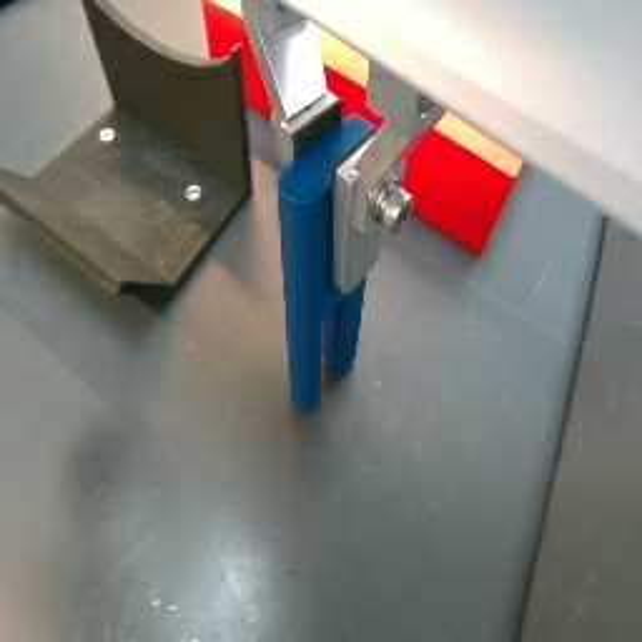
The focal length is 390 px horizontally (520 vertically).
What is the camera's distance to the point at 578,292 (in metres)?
0.24

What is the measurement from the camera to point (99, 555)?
16.8 centimetres

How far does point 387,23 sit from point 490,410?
6.71 inches

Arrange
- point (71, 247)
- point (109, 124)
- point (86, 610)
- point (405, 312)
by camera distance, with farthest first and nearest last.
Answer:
point (109, 124), point (405, 312), point (71, 247), point (86, 610)

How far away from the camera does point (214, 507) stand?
178 mm

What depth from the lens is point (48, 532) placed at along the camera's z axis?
0.17 m

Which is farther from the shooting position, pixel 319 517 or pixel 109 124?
pixel 109 124

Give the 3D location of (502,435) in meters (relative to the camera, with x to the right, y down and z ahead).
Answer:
(0.097, 0.044, 0.199)

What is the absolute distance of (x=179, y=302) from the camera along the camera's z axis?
223 mm

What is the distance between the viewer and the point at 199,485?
0.597ft

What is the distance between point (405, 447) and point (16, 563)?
177 mm

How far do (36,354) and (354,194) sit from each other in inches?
7.35

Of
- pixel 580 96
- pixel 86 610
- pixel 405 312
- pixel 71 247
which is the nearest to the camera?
pixel 580 96

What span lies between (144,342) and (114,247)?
0.152 ft

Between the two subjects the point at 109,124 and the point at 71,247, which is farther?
the point at 109,124

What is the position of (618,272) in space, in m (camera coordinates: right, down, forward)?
(0.178, -0.021, 0.226)

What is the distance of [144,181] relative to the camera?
252 mm

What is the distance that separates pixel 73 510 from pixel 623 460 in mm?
243

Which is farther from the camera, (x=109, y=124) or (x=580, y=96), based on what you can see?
(x=109, y=124)

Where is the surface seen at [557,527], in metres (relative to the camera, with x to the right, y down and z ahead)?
(0.107, 0.068, 0.169)

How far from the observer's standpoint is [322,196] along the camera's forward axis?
123 millimetres

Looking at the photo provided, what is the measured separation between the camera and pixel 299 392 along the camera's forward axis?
0.19 metres

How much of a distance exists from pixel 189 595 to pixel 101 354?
10.5 cm
